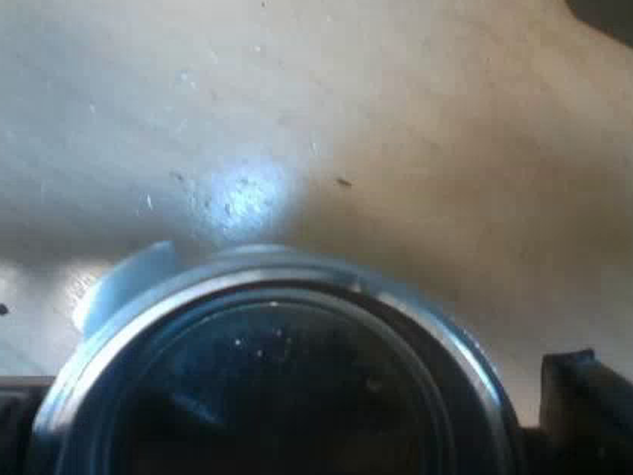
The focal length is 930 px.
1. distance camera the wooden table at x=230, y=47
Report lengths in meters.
The wooden table at x=230, y=47 sits about 0.257 m away.
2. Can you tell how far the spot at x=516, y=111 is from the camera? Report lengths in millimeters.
Somewhere near 255 mm.
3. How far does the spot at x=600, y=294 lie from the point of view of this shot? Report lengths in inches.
Close to 10.2 in.
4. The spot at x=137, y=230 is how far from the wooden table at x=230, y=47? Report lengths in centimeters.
5.8 cm
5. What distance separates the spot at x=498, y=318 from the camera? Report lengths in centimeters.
It's 26.1 cm away.
